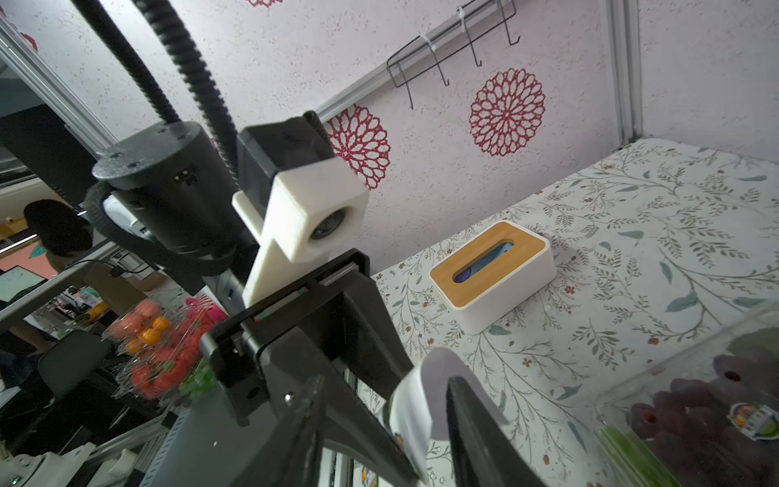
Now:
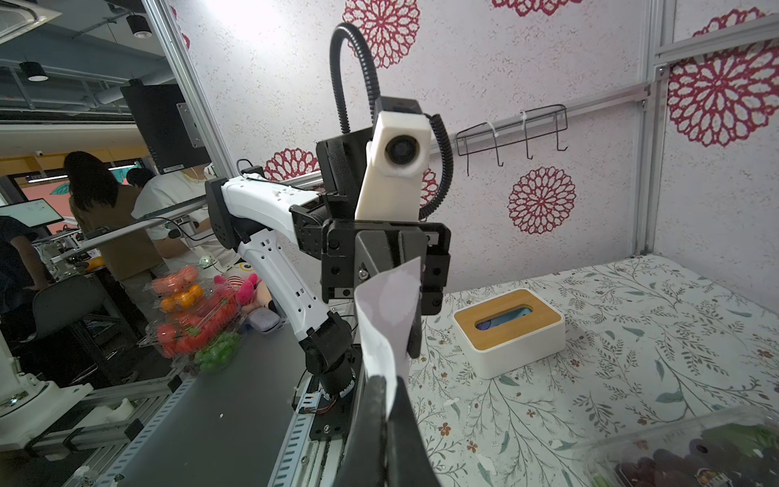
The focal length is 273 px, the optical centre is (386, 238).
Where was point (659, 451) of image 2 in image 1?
[677, 381]
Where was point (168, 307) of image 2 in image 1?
[135, 348]
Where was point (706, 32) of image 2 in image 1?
out of view
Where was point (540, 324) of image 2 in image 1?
[523, 258]
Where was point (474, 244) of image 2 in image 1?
[444, 186]
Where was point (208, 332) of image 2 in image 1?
[185, 361]
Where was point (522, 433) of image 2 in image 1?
[519, 388]
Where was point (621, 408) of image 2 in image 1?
[627, 330]
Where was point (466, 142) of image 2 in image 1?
[401, 68]
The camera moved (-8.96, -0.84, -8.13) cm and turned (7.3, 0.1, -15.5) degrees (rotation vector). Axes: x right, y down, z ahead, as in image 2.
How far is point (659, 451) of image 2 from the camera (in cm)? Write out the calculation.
Same point in image 1: (677, 381)
Lens distortion: small, but non-square pixels can throw off triangulation
Estimated depth ≈ 29.7 cm
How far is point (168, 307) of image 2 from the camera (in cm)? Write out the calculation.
Same point in image 1: (135, 348)
Lens distortion: small
With the camera's turn undone = (135, 348) rotated by (-7.3, -0.1, 15.5) degrees = (97, 314)
Shift in x = 97 - 168 = -71 px
Pixels from centre = 97 - 386 = -289 px
Depth = (focal length · move right - pixels from centre · move ahead) / shift = (273 · (-8.96) - (-289) · (-8.13)) / (-71) = (-2446.08 - 2349.57) / (-71) = -4795.65 / (-71) = 67.5 cm
